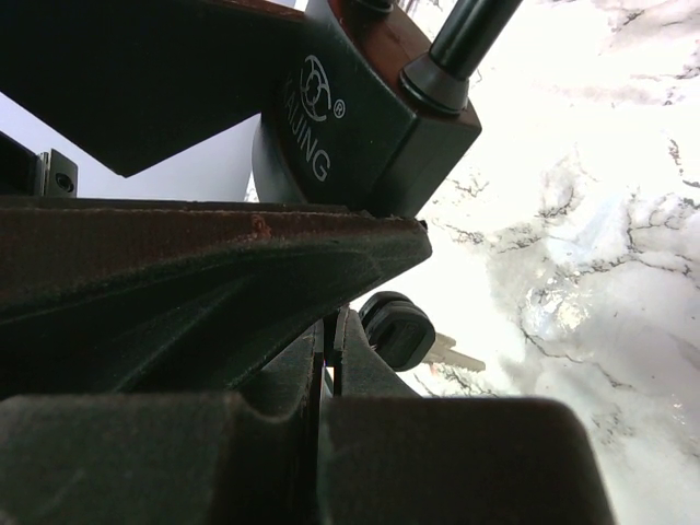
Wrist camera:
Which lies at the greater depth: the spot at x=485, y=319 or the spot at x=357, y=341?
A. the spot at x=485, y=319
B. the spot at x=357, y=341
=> A
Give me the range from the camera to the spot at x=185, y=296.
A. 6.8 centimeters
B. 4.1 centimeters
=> A
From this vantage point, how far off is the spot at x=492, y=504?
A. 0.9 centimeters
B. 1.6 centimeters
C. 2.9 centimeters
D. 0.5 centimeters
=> C
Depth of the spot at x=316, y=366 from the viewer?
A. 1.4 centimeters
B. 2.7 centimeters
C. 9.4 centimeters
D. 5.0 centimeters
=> C
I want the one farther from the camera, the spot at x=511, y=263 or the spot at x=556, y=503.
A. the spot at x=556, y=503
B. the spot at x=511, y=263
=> B
